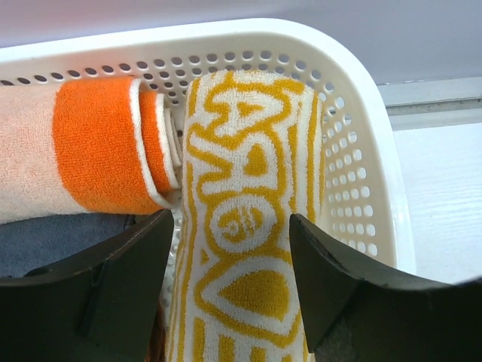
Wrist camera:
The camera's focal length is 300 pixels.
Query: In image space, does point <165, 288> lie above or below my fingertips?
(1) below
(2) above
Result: 1
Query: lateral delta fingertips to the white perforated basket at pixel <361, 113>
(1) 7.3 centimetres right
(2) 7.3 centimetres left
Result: 1
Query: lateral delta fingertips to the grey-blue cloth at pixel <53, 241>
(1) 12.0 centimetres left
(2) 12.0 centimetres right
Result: 1
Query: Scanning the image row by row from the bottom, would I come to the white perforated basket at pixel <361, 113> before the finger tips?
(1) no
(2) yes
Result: 1
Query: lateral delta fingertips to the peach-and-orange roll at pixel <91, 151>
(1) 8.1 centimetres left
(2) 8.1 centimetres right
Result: 1
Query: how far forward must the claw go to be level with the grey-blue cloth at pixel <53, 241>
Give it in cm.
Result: 1.1 centimetres
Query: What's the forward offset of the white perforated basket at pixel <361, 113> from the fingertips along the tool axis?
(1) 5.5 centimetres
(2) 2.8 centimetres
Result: 1
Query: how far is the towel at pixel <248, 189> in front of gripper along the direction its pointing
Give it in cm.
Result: 1.3 centimetres
